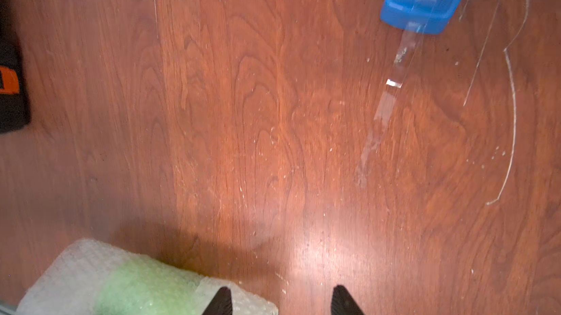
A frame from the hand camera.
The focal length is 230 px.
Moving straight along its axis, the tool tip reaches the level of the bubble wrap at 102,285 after 4.6 in.
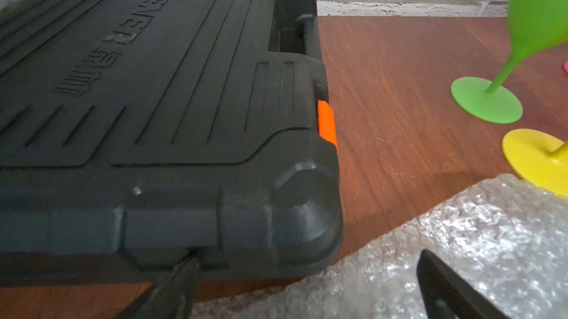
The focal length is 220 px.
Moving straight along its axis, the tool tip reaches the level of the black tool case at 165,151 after 0.9 in.
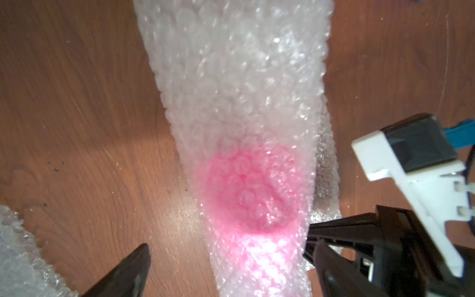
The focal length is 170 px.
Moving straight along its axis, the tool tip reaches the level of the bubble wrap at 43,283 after 1.2 in.
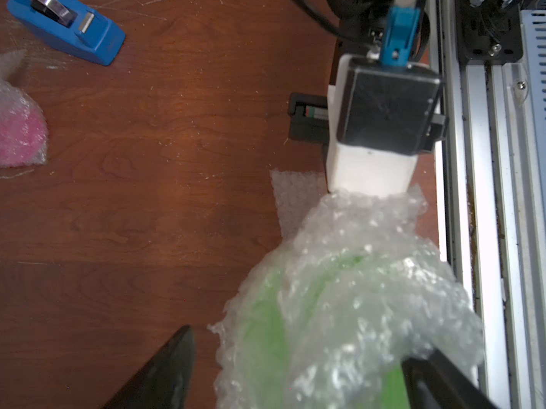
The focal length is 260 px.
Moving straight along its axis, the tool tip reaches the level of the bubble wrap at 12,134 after 9.3 in.
